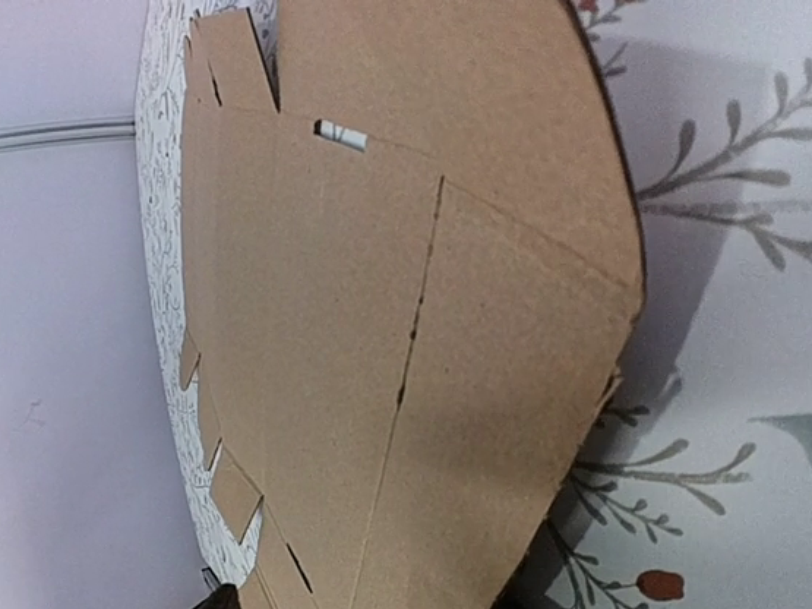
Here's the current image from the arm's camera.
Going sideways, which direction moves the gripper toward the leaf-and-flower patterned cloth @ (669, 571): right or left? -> right
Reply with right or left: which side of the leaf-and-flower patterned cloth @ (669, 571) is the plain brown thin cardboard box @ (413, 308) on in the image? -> left
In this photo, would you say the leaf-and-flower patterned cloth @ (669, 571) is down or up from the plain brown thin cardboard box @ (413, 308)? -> down
